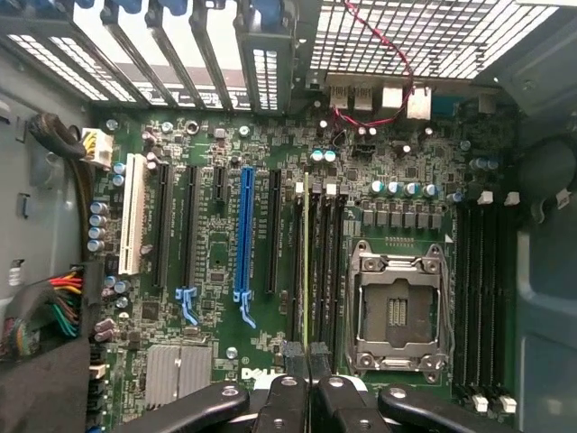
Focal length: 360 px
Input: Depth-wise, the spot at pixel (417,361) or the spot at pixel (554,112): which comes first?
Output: Weighing the spot at pixel (417,361) against the spot at pixel (554,112) for camera distance, the nearer is the spot at pixel (554,112).
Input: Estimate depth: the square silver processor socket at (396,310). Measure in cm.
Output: The square silver processor socket at (396,310) is at a depth of 26.3 cm.
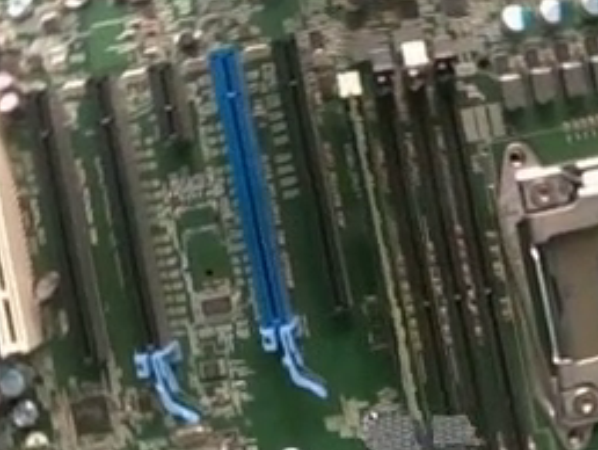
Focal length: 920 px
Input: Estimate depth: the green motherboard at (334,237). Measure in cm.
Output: The green motherboard at (334,237) is at a depth of 29.9 cm.
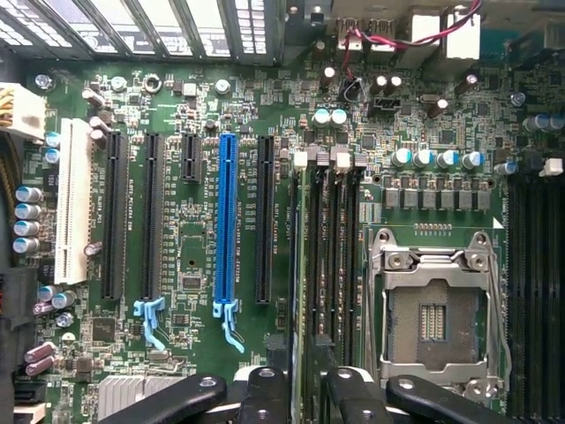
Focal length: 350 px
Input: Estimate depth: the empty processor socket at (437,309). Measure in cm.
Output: The empty processor socket at (437,309) is at a depth of 19.4 cm.
